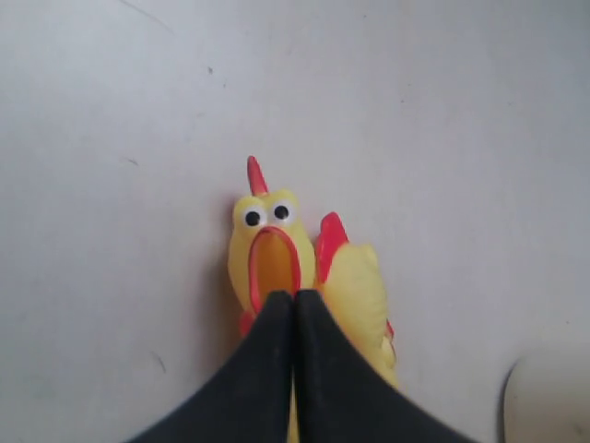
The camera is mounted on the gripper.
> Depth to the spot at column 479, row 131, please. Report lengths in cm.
34.7
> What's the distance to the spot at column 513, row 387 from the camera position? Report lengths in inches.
11.0
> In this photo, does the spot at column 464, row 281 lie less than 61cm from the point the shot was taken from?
yes
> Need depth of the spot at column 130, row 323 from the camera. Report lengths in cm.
18.2
